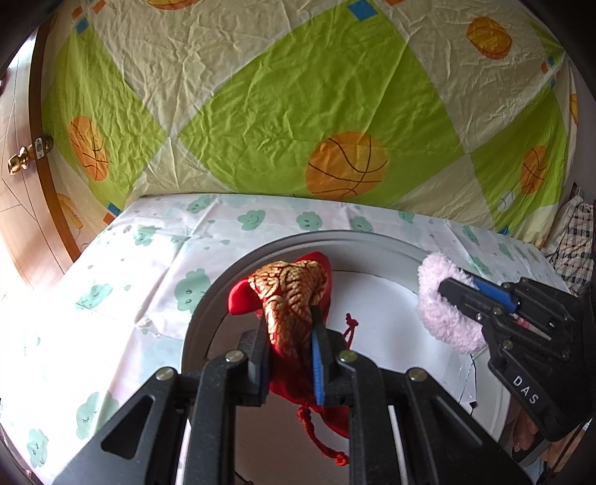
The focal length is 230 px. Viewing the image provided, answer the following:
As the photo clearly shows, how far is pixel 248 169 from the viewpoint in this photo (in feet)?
1.235

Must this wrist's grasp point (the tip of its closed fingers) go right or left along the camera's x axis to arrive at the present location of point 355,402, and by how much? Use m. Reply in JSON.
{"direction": "right", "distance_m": 0.020}

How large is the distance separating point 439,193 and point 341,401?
19.13 inches

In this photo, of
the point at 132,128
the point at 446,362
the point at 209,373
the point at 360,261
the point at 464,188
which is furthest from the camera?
the point at 464,188

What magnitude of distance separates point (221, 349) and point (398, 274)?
21.1cm

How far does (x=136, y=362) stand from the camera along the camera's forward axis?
0.535ft

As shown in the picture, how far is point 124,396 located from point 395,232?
445mm

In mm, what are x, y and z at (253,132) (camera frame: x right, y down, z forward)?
(-61, -198, 327)

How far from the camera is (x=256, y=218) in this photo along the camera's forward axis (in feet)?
1.235

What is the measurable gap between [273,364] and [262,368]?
13 mm

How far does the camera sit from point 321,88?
0.275 meters

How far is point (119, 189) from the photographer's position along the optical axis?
0.393 meters

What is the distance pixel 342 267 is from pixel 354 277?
19mm

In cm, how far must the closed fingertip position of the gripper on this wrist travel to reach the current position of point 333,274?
14.6

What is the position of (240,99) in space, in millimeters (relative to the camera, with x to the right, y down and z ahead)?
(-79, -241, 288)

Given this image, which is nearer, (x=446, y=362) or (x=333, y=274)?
(x=446, y=362)

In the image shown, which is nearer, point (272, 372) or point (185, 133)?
point (272, 372)

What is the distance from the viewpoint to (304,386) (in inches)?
3.64

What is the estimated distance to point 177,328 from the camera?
0.202 m

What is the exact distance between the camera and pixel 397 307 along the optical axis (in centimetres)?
23.2

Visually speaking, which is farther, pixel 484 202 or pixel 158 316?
pixel 484 202

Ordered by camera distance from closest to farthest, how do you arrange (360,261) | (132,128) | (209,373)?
(209,373)
(360,261)
(132,128)

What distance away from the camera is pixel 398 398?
0.206 ft

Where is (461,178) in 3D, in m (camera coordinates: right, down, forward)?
(0.366, -0.164, 0.369)

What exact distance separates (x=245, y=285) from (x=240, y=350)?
0.131ft

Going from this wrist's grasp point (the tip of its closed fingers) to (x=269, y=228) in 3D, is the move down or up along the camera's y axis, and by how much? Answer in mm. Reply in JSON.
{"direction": "up", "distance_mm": 76}

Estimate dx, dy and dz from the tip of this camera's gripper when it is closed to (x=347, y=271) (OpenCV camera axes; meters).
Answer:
(0.068, -0.015, 0.141)
